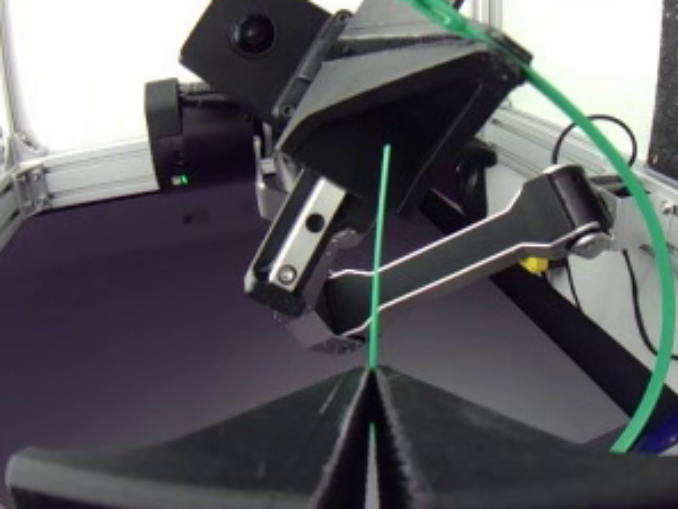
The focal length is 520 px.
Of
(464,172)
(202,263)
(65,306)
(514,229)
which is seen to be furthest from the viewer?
(202,263)

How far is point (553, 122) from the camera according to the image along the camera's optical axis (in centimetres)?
65.5

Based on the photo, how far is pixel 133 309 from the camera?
2.18 metres

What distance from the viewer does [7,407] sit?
5.127ft

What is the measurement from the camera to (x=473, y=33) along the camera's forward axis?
92mm

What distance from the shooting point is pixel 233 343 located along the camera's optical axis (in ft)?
6.34

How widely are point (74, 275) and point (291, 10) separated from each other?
272.1cm

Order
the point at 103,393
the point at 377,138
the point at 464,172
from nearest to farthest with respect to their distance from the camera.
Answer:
the point at 377,138 < the point at 464,172 < the point at 103,393

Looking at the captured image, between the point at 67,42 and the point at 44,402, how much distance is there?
144.5 centimetres

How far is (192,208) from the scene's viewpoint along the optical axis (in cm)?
280.8

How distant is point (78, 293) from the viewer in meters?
2.32

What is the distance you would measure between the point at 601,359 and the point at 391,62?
5.437ft

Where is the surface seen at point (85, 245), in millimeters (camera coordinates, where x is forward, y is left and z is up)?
(2734, 1458, 45)

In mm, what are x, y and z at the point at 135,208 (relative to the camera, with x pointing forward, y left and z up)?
(2727, 1132, 247)

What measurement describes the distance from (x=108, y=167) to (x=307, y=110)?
63.1cm

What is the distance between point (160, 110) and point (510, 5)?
0.66 metres

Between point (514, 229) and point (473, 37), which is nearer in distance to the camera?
point (473, 37)

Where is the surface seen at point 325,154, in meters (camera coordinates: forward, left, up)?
(0.153, 0.004, 0.030)

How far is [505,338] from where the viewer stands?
71.59 inches

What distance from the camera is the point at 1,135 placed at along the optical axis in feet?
2.04

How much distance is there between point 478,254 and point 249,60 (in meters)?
0.32

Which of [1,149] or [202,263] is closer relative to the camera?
[1,149]

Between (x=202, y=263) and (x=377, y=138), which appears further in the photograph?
(x=202, y=263)
